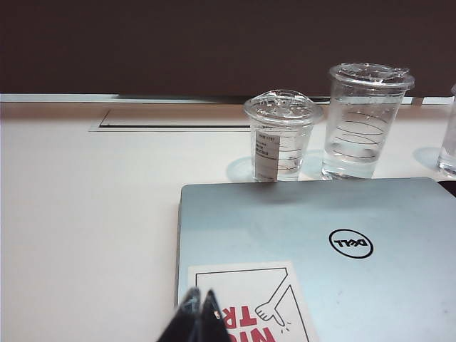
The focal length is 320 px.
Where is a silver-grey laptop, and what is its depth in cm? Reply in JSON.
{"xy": [369, 245], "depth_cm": 31.0}
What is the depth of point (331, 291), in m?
0.262
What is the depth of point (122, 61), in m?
0.633
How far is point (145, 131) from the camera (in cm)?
56.8
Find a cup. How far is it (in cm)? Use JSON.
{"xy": [368, 92], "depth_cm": 36.2}
